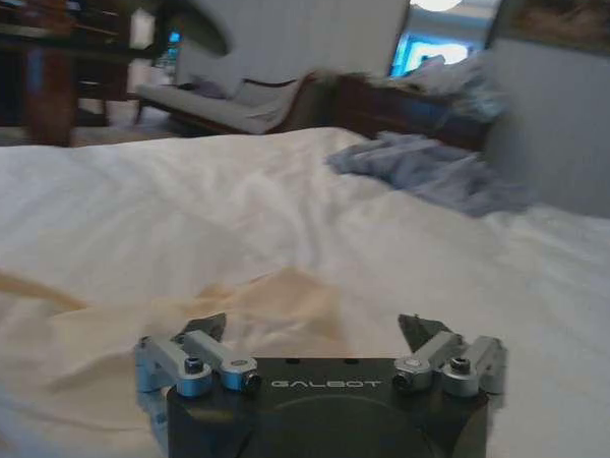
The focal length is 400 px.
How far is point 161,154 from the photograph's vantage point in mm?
769

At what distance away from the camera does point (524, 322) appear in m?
0.490

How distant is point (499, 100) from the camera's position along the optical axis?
2.732 meters

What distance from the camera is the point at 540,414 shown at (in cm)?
33.8

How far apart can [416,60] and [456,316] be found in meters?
3.184

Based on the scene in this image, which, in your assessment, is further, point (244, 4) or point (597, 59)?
point (244, 4)

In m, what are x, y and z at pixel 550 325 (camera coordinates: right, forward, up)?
(0.300, 0.493, -0.118)

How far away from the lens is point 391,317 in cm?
44.7

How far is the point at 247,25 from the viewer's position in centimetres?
385.2

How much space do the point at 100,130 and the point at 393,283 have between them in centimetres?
338.3

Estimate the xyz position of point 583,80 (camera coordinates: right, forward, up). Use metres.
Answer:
(1.931, 2.819, 1.029)

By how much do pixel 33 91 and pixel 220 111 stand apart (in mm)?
2652

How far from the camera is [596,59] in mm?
2763

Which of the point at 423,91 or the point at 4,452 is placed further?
the point at 423,91

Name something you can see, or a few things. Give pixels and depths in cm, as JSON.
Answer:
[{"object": "yellow cloth", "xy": [266, 296], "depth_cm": 34.5}]

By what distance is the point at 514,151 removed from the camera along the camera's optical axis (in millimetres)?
3096

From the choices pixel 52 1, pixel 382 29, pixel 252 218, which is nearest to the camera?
pixel 252 218

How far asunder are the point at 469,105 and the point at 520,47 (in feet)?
2.317
